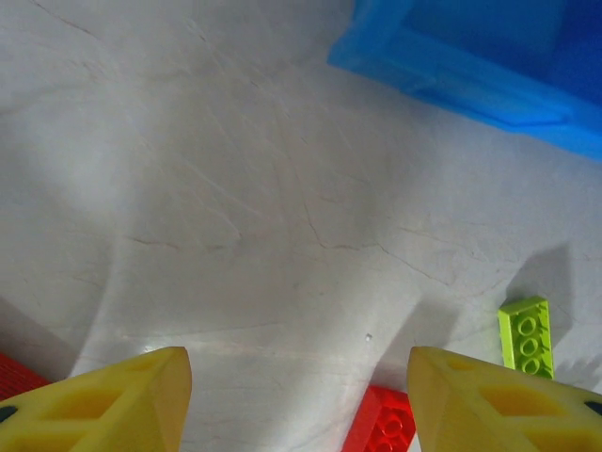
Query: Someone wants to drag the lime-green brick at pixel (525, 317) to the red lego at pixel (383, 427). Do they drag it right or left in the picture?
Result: Left
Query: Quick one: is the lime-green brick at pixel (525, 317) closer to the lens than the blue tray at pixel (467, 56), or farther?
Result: Farther
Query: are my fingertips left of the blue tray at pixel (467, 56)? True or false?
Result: True
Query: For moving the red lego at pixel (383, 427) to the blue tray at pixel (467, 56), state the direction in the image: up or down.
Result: Up
